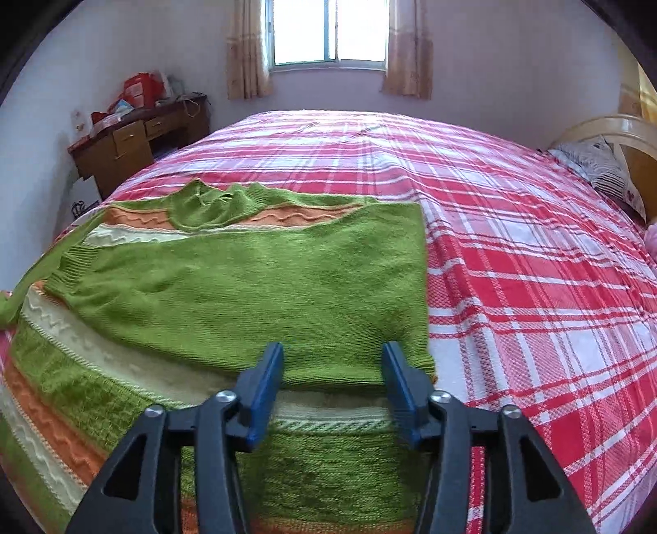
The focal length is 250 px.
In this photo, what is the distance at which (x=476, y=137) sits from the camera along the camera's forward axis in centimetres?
73.1

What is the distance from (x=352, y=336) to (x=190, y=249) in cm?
15.4

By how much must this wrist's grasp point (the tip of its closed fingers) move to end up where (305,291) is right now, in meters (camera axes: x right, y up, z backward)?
(-0.017, 0.031, -0.021)

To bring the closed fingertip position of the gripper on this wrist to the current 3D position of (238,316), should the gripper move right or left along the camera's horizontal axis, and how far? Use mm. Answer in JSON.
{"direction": "left", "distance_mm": 54}

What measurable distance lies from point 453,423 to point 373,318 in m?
0.076

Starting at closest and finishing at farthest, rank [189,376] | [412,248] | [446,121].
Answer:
[189,376] < [412,248] < [446,121]

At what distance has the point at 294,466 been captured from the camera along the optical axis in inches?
3.20

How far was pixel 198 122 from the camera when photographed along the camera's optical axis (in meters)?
1.584

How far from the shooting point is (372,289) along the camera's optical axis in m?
0.145

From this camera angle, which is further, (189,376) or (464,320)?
(464,320)

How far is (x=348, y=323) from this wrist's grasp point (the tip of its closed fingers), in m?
0.016

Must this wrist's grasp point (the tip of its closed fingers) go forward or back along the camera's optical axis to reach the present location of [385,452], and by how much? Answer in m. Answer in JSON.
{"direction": "back", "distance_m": 0.044}

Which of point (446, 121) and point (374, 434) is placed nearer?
point (374, 434)

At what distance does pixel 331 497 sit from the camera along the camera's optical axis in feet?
0.233

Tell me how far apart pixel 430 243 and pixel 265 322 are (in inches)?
5.73

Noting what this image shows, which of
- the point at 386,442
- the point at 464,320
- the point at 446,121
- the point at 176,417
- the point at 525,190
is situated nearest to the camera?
the point at 176,417

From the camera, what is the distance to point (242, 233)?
0.658 ft

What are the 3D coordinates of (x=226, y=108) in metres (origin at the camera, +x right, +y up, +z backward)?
(-0.909, 1.485, -1.653)

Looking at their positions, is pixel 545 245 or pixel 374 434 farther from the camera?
pixel 545 245

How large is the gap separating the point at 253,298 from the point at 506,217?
0.295 m

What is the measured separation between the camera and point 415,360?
0.112 metres

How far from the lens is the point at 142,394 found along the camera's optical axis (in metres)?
0.096

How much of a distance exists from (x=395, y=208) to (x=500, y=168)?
1.352 feet

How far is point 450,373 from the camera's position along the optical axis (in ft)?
0.383

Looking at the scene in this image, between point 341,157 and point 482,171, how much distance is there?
262 millimetres

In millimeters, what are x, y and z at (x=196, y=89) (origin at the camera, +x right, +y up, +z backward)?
(-1200, 1700, -1504)

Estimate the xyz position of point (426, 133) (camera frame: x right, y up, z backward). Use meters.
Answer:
(0.284, 0.445, -0.625)
